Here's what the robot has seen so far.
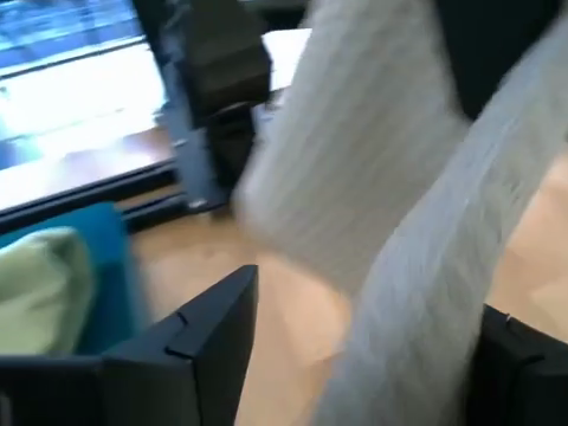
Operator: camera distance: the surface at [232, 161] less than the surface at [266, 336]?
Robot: Nope
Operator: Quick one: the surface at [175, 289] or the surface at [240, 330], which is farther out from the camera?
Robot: The surface at [175, 289]
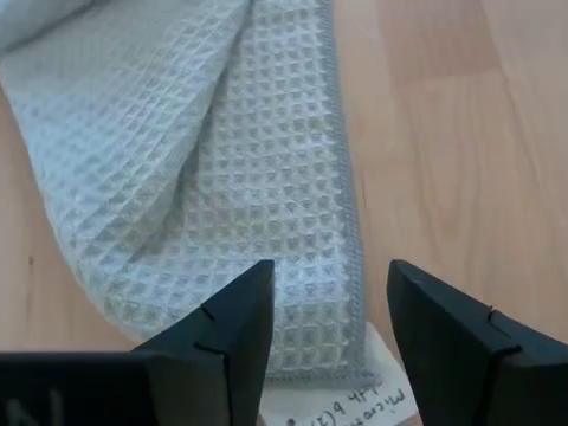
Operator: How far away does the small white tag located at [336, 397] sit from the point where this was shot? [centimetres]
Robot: 13.1 centimeters
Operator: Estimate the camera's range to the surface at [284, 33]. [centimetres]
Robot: 18.0 centimeters
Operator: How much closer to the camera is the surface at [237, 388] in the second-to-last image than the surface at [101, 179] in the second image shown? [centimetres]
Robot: 7.6 centimeters
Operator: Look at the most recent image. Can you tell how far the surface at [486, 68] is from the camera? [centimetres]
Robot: 16.2 centimeters
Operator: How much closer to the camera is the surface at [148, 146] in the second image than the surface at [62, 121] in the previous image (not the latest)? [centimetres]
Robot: 196.4 centimeters
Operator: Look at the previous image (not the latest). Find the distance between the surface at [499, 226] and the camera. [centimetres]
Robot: 6.8 centimeters
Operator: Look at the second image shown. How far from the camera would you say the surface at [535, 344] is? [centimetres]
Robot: 5.9 centimeters
